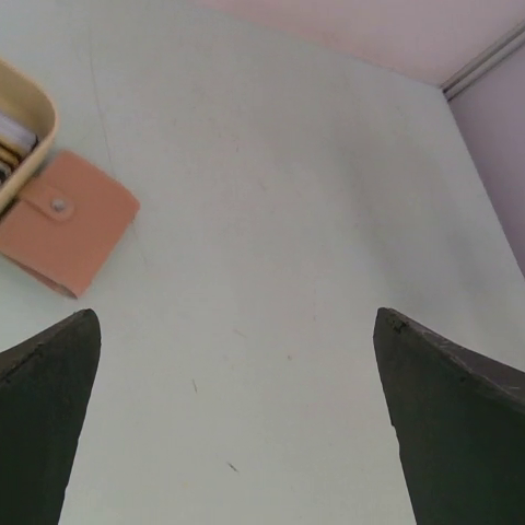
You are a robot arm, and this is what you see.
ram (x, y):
not found
